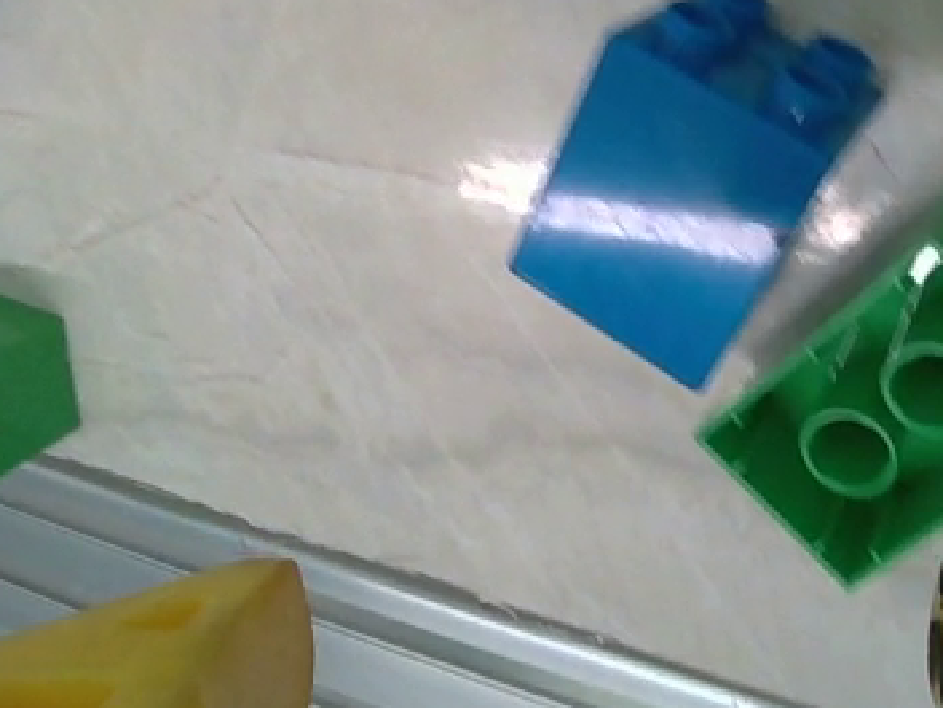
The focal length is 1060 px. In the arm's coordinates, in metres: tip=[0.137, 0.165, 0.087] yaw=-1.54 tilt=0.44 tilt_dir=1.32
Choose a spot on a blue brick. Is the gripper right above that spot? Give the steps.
Blue brick: at (681, 199)
Going straight down, the gripper lands at: (829, 287)
Error right in the picture ≈ -0.012 m
Error up in the picture ≈ 0.022 m
Picture right, in the arm's axes = (cos(yaw), sin(yaw)) = (cos(-1.54), sin(-1.54)) = (0.031, -1.000)
Picture up, in the arm's axes = (-sin(yaw), cos(yaw)) = (1.000, 0.031)
Move = error right * picture right + error up * picture up = -0.012 * (0.031, -1.000) + 0.022 * (1.000, 0.031) = (0.022, 0.013) m
Target = tip + move = (0.137, 0.165) + (0.022, 0.013) = (0.159, 0.178) m
Length of the move = sqrt(0.022^2 + 0.013^2) = 0.026 m
Lined up (within 0.02 m)? 0.026 >= 0.02, so no
